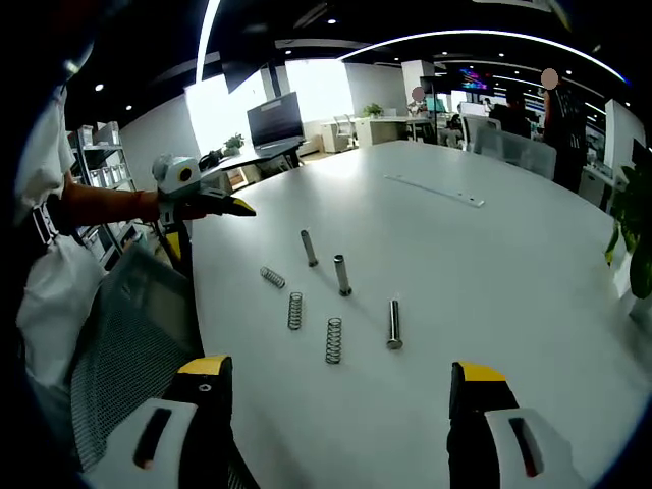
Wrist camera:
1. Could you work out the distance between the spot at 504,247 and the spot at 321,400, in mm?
364 mm.
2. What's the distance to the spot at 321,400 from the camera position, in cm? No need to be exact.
18 cm.
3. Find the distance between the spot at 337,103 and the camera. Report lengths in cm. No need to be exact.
415 cm.
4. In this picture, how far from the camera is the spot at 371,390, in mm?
177 mm.
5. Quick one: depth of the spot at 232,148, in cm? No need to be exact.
266 cm.
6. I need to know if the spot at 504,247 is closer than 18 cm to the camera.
No.
